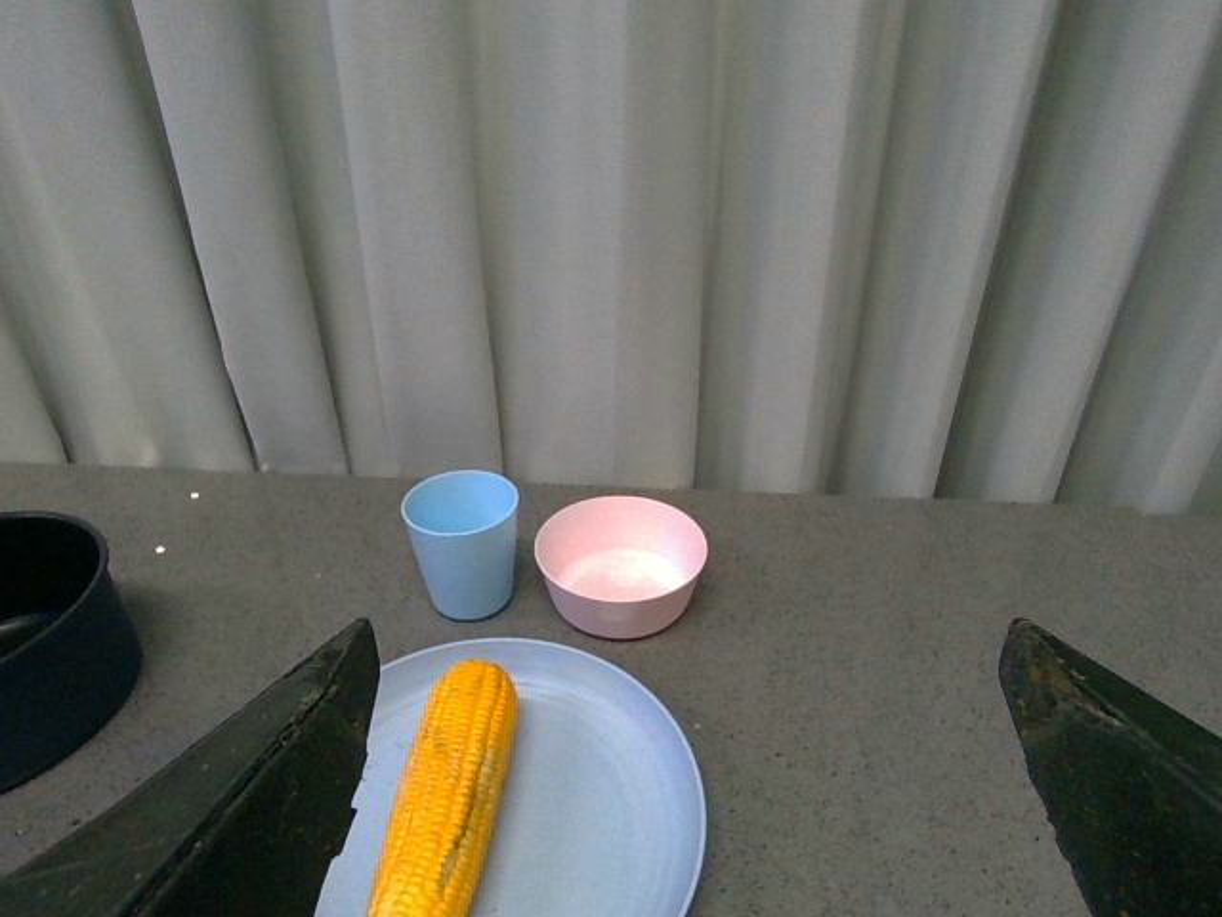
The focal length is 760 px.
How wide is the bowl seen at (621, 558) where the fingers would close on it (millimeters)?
Approximately 115 mm.
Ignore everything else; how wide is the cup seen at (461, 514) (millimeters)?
I'd estimate 66 mm.
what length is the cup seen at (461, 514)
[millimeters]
Around 104 mm long.
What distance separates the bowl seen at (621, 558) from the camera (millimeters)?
Its depth is about 582 mm.
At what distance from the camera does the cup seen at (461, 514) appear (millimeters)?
Its depth is about 550 mm.
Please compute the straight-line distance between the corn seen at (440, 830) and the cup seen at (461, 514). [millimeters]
I'd say 250 mm.
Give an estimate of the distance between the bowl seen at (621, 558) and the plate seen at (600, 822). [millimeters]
It's about 224 mm.
